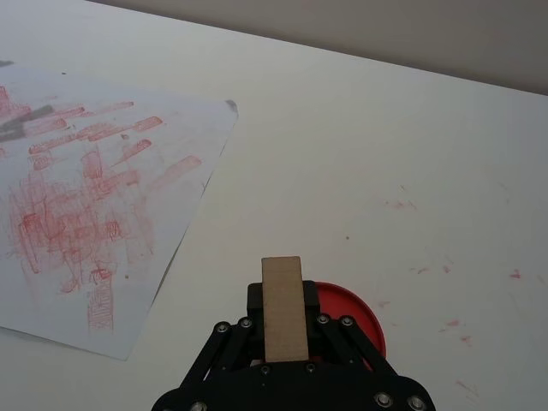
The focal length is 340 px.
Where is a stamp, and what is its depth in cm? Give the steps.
Pixel: (282, 309)
Endpoints: (264, 310), (304, 308)
Size in pixels = sqrt((304 - 264)^2 + (310 - 308)^2) = 40 px
Physical size: about 1.7 cm
Depth = focal length * physical size / size in pixels = 340 * 1.7 / 40 = 14.4 cm
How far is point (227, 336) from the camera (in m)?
0.14
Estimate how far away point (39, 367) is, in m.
0.17
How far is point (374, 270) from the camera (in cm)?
21.3
